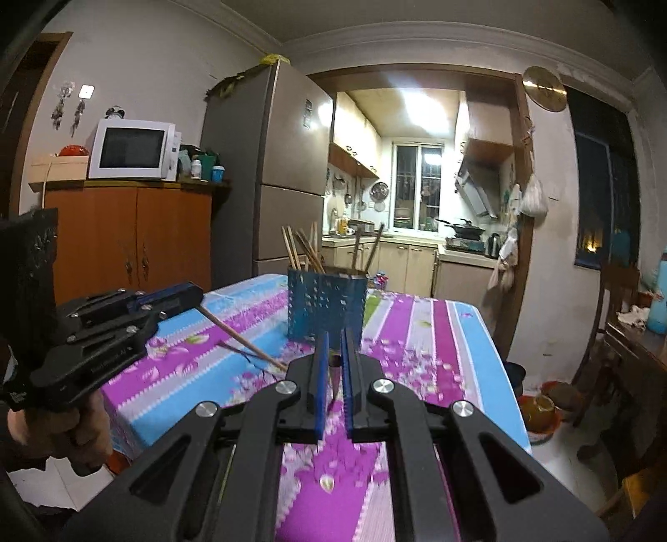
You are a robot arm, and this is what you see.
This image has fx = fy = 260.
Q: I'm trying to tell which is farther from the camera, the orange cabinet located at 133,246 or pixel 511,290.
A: pixel 511,290
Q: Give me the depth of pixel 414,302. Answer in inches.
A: ~29.8 in
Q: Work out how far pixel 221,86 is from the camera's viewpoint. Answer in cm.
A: ~111.5 cm
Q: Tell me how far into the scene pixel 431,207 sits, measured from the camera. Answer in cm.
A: ~352.2 cm
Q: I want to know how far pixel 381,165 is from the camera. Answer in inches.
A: ~139.7 in
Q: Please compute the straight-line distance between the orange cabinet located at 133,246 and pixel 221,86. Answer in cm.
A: ~108.9 cm
